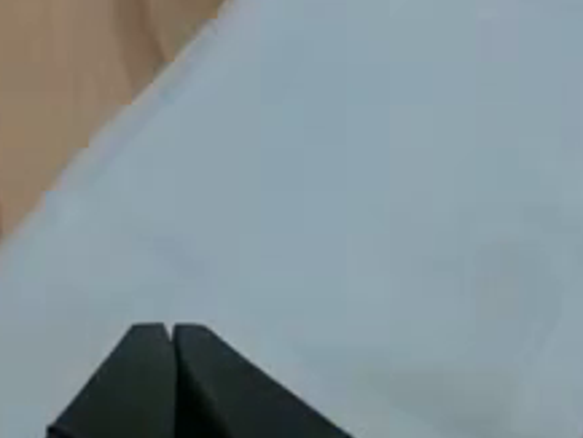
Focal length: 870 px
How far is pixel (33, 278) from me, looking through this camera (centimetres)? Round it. Roughly 19 centimetres.
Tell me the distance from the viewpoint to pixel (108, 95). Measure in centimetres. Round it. Roughly 22 centimetres.
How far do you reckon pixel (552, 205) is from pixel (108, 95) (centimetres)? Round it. Roughly 11 centimetres.
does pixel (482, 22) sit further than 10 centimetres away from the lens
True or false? True.
